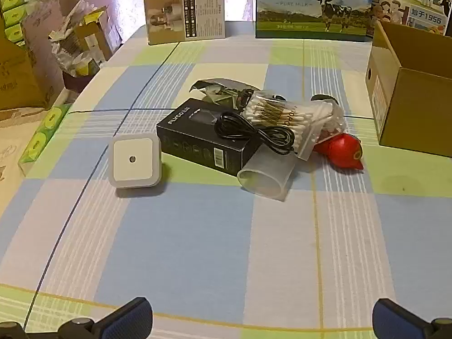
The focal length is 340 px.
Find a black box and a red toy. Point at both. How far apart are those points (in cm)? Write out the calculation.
Black box: at (207, 137), depth ≈ 39.3 cm
Red toy: at (343, 150), depth ≈ 40.0 cm
Offset in the image plane ≈ 16.5 cm
Depth offset = 40.0 − 39.3 = 0.7 cm
Total distance = √(offset in the image plane² + depth offset²) = √(16.5² + 0.7²) = 16.5 cm
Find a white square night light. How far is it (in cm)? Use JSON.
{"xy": [134, 162], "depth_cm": 37.1}
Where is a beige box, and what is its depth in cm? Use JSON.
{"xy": [184, 10], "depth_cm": 63.3}
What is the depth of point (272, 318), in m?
0.30
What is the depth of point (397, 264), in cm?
33.6
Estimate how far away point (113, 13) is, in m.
1.41
